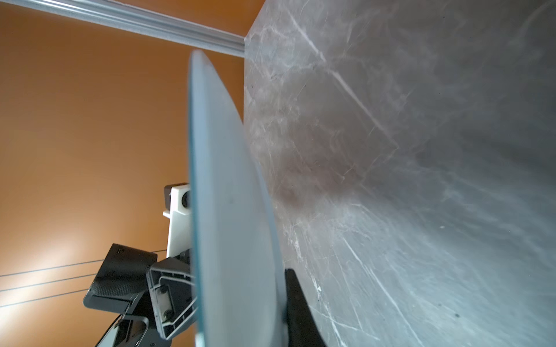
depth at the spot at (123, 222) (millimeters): 565
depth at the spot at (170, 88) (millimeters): 586
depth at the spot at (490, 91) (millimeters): 119
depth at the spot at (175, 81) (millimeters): 589
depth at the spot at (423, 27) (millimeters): 153
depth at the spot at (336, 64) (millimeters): 240
